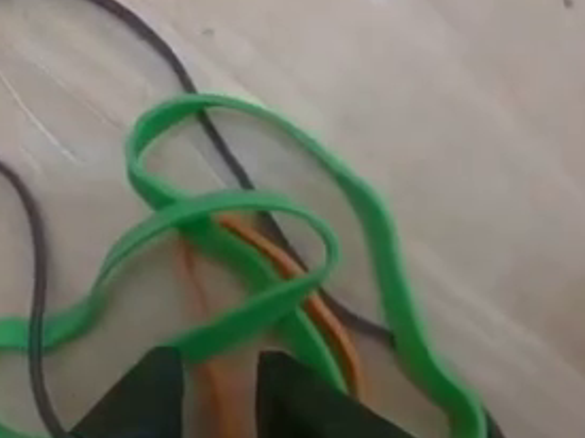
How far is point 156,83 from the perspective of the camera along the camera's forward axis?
12.1 cm

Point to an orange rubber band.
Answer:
(220, 371)

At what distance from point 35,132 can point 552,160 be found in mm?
87

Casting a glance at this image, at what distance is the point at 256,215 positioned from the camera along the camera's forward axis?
0.393ft

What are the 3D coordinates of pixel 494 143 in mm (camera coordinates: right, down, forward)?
(32, -12, 121)

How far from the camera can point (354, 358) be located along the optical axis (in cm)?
11.9

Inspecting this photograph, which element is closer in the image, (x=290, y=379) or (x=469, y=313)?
(x=290, y=379)

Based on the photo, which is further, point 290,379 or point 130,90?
point 130,90

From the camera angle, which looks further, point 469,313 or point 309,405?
point 469,313

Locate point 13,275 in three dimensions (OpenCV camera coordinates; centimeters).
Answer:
(-5.1, 1.0, 12.0)

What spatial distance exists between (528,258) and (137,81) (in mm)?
72

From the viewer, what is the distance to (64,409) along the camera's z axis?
0.119 metres

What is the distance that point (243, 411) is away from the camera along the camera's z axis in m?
0.119

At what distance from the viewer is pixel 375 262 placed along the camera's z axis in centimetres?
12.0

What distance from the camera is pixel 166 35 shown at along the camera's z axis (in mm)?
121

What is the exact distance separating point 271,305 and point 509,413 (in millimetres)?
42

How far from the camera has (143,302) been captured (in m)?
0.120
